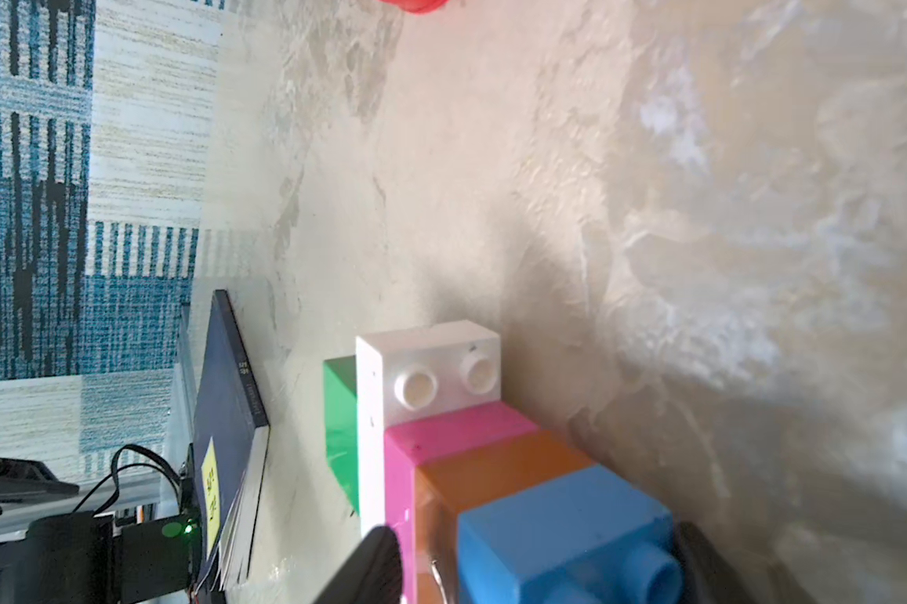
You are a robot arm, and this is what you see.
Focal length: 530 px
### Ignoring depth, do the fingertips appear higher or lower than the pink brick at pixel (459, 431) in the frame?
Lower.

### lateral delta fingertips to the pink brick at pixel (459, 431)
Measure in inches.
0.7 in left.

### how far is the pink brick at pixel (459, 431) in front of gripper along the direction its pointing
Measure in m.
0.027 m.

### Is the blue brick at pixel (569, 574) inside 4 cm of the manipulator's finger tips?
Yes.

